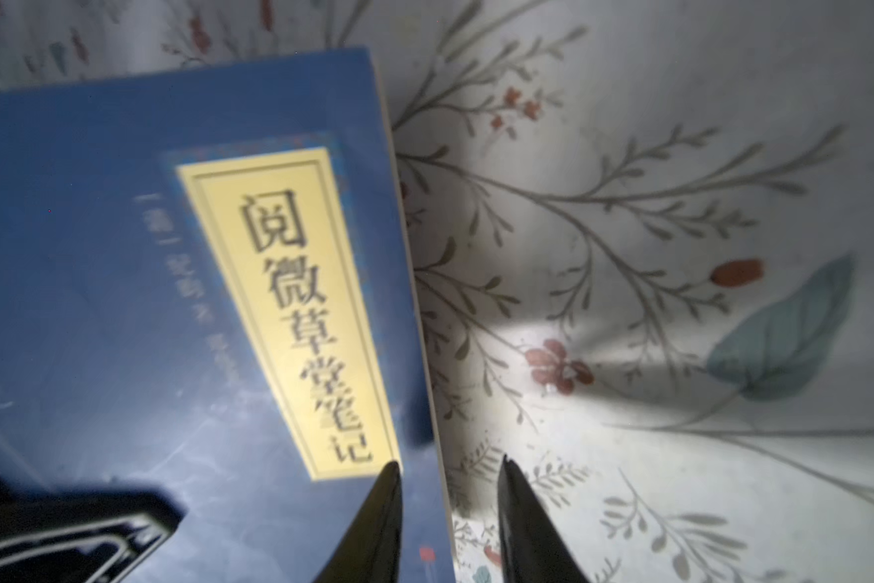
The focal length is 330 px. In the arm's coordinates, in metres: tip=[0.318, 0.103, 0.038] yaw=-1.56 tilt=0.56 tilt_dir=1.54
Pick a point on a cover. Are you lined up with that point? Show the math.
Cover: pixel (147, 310)
Spot straight below the gripper: (508, 405)
Error right in the image ≈ -0.069 m
Error up in the image ≈ 0.047 m
Image right, in the arm's axes = (cos(yaw), sin(yaw)) = (cos(-1.56), sin(-1.56)) = (0.011, -1.000)
Image up, in the arm's axes = (-sin(yaw), cos(yaw)) = (1.000, 0.011)
Move = error right × image right + error up × image up = -0.069 × (0.011, -1.000) + 0.047 × (1.000, 0.011) = (0.046, 0.070) m
Target = tip + move = (0.318, 0.103) + (0.046, 0.070) = (0.364, 0.173) m
Distance to move = √(0.046² + 0.070²) = 0.084 m
Lined up (within 0.02 m)? 0.084 ≥ 0.02, so no
